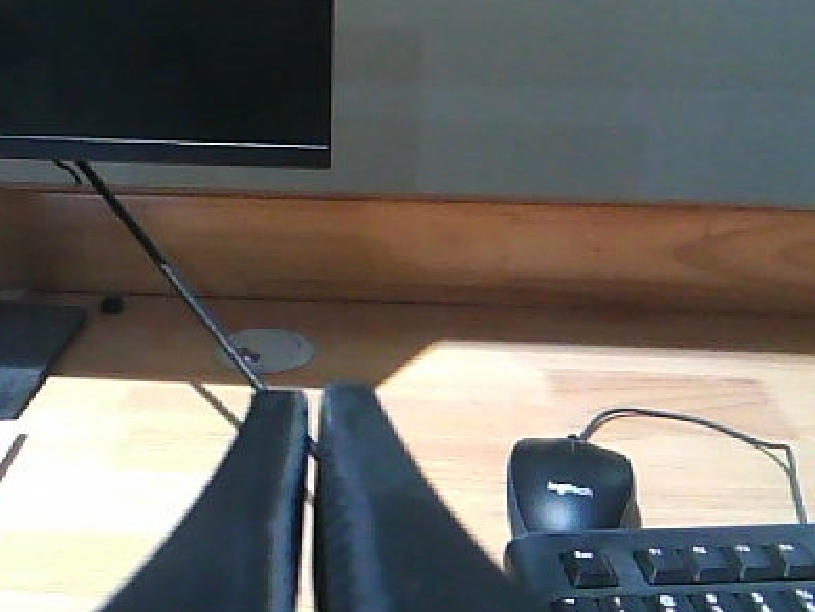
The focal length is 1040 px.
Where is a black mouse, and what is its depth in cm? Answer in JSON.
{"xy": [575, 481], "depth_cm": 48.9}
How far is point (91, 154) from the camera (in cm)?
57.5
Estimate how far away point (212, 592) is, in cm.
7.6
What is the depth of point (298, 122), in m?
0.557
